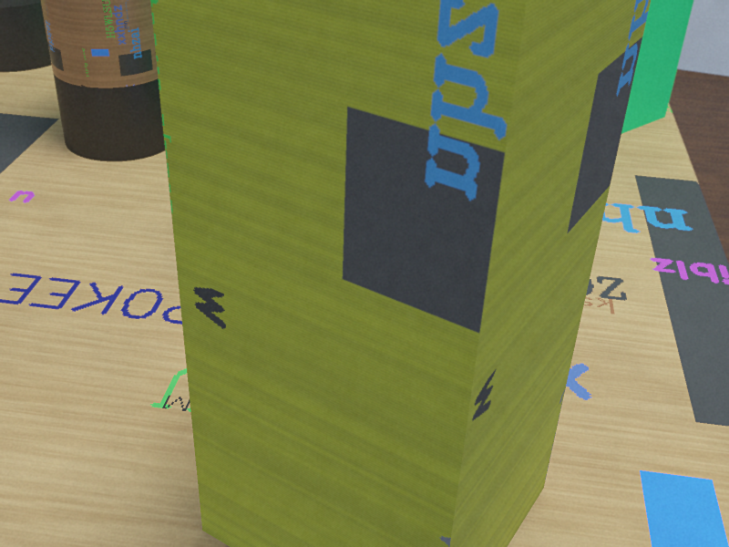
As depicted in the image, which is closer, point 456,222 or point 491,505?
point 456,222

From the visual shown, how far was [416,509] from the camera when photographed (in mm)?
197

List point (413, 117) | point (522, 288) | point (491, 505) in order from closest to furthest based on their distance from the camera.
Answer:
point (413, 117)
point (522, 288)
point (491, 505)

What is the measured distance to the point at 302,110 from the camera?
162mm

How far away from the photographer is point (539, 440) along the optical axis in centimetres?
24.5

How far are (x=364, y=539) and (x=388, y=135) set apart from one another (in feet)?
0.352

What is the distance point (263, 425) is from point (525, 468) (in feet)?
0.246

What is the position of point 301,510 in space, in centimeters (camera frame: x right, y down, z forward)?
(-1.6, 6.0, 22.3)

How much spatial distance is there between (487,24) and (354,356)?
0.257 feet

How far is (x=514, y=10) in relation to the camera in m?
0.130

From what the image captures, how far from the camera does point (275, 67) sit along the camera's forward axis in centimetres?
16.0

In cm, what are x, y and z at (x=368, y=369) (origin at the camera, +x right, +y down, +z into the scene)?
(0.1, 2.0, 18.5)

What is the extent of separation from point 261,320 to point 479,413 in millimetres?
53

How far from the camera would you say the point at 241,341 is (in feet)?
0.669

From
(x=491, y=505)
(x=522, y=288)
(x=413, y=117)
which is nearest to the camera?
(x=413, y=117)

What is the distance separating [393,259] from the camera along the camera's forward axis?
166 millimetres

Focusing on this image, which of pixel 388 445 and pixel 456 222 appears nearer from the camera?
pixel 456 222

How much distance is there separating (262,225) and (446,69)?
5.8 centimetres

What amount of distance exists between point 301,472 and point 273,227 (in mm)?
68

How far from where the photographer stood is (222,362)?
0.212 m

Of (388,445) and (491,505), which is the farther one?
(491,505)

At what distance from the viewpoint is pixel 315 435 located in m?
0.205

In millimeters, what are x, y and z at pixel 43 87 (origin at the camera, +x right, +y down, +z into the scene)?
(-193, -112, 525)
